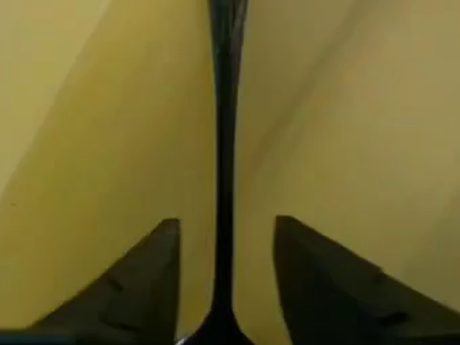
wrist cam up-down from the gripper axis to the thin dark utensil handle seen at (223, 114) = up: 23 mm
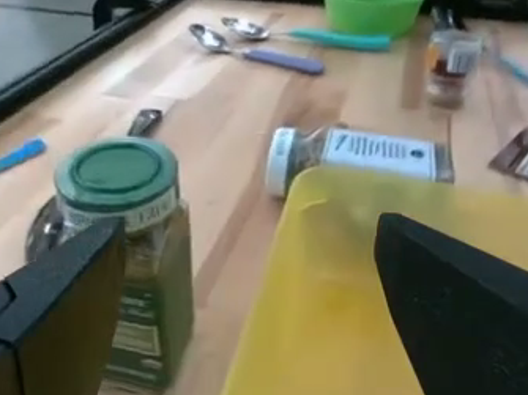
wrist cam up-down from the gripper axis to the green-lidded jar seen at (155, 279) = down: 55 mm
